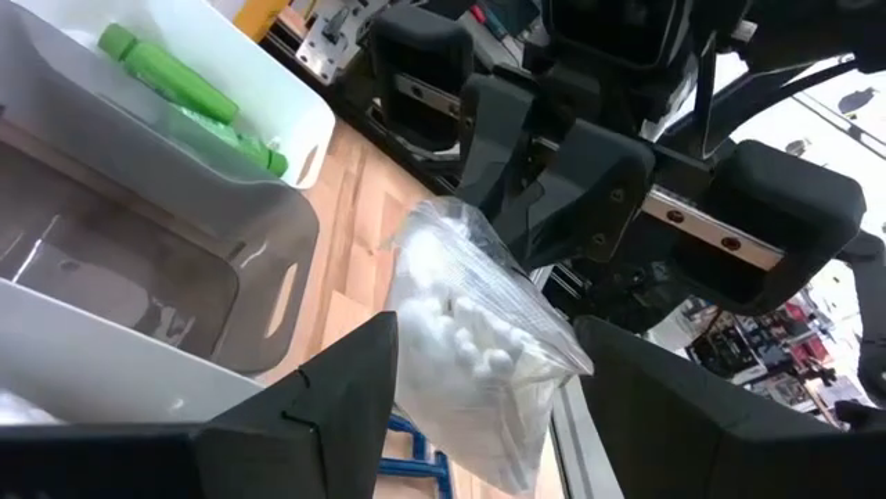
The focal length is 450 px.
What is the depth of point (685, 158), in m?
0.158
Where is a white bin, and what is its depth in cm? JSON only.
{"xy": [287, 117], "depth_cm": 39.4}
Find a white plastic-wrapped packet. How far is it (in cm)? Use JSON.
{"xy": [490, 351], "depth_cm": 10.2}
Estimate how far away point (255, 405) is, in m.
0.063
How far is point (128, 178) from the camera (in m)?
0.283
